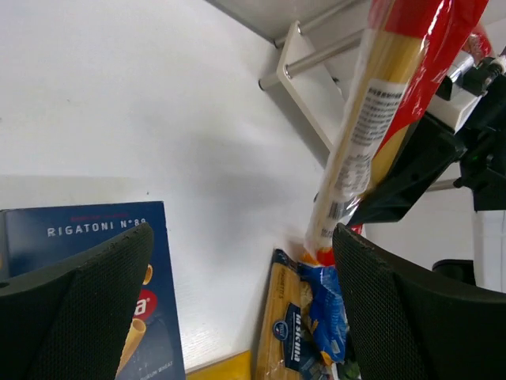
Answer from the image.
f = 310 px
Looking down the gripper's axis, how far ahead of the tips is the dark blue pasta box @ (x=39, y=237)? Around 3.7 centimetres forward.
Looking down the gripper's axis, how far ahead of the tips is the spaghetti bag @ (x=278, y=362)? Around 1.8 centimetres forward.
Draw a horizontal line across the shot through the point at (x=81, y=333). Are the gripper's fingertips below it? No.
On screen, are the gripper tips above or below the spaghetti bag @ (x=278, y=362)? In the photo, the gripper tips are above the spaghetti bag @ (x=278, y=362).
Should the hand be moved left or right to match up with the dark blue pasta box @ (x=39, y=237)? The answer is left.
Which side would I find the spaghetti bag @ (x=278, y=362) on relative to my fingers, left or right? Should be right.
